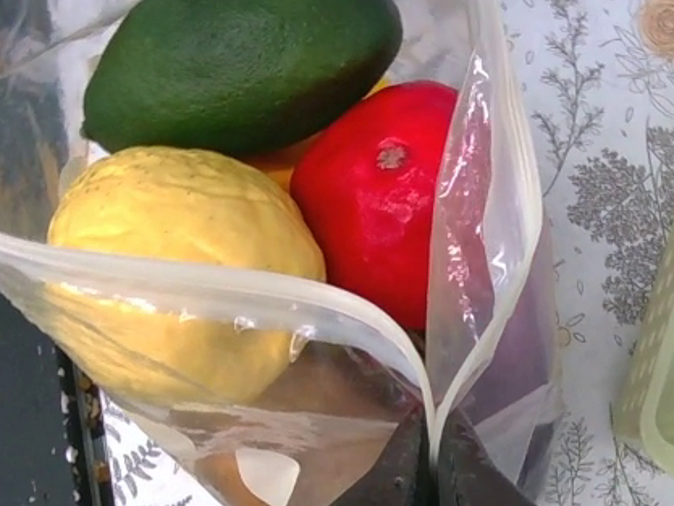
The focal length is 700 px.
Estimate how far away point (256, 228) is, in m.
0.173
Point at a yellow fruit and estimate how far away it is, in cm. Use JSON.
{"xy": [164, 204], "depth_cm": 16.6}
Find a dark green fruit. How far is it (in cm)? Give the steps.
Location: (254, 44)
Edges: (110, 41), (396, 52)
Apparent size = sqrt((396 - 110)**2 + (52 - 41)**2) = 286 px
Physical size ~ 8.0 cm
Depth = focal length * physical size / apparent size = 700 * 8.0 / 286 = 19.6 cm
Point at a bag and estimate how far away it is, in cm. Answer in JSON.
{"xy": [12, 4], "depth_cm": 17.9}
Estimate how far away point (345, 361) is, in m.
0.171
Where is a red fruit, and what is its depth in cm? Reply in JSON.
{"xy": [364, 181], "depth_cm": 18.8}
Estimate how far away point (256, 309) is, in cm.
14.7
